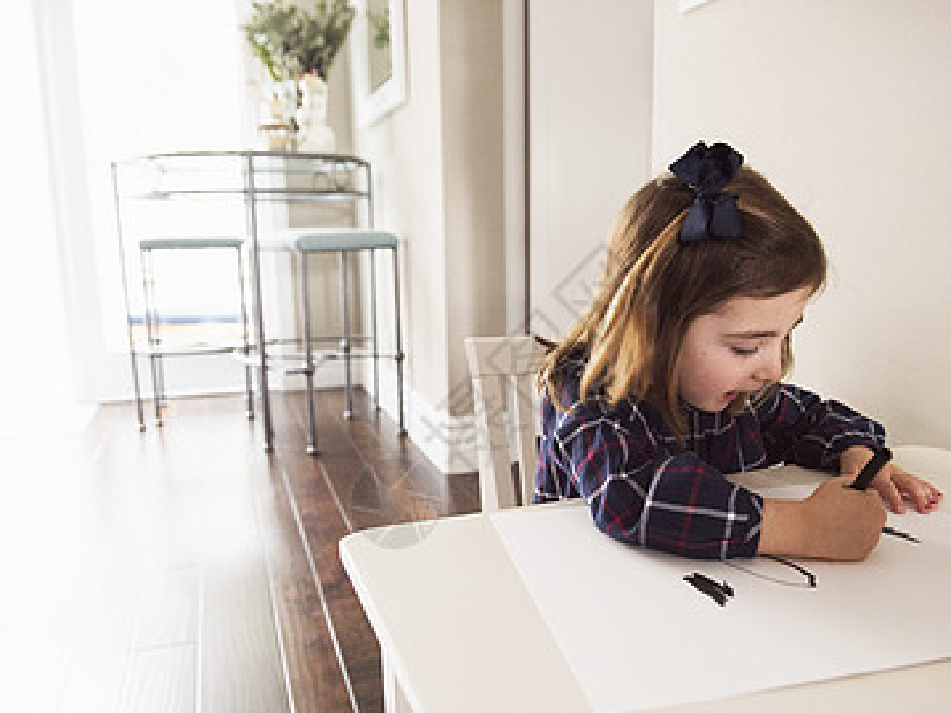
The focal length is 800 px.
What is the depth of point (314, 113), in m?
3.125
